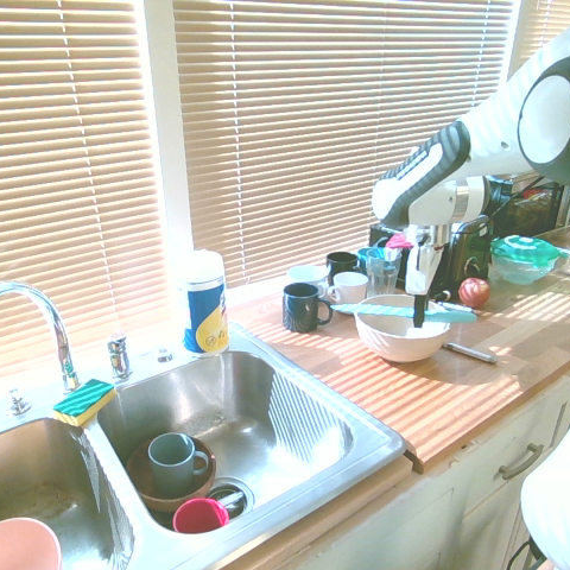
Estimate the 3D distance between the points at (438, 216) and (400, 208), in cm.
7.4
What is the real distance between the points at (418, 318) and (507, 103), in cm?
50.3
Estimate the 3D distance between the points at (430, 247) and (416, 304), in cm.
12.7
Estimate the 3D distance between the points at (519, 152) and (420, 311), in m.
0.44
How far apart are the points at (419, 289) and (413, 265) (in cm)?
4.5
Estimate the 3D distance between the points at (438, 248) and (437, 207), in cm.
15.6
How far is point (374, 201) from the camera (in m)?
0.78
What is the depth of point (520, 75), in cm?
49.9
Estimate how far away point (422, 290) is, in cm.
83.5
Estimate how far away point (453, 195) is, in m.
0.74
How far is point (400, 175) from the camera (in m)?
0.71
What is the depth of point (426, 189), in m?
0.67
